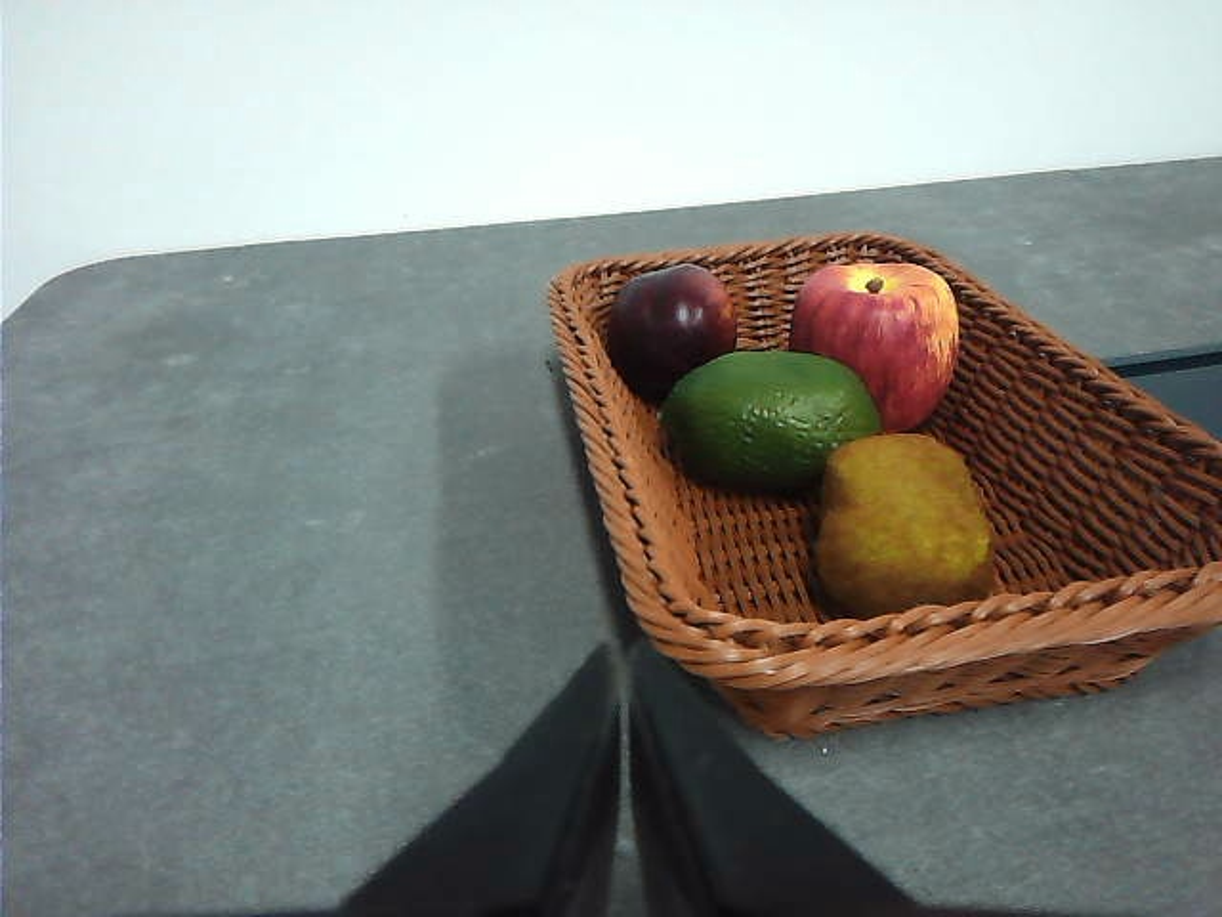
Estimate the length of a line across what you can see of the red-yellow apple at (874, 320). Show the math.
Real size: about 7.2 cm
Endpoints: (818, 272), (948, 384)
Apparent size = sqrt((948 - 818)^2 + (384 - 272)^2) = 172 px
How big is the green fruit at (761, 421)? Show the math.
Real size: about 8.4 cm
Endpoints: (661, 421), (879, 421)
Apparent size = 879 - 661 = 218 px
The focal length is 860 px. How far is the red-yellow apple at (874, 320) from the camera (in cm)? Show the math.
Distance = focal length * real size / apparent size = 860 * 7.2 / 172 = 36.0 cm
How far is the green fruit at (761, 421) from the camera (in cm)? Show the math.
Distance = focal length * real size / apparent size = 860 * 8.4 / 218 = 33.1 cm
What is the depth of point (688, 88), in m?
0.676
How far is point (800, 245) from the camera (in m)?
0.450
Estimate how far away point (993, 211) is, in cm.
68.6
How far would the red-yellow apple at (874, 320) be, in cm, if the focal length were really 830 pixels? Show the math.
Distance = focal length * real size / apparent size = 830 * 7.2 / 172 = 34.7 cm
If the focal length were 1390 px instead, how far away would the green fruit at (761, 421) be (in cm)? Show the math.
Distance = focal length * real size / apparent size = 1390 * 8.4 / 218 = 53.6 cm
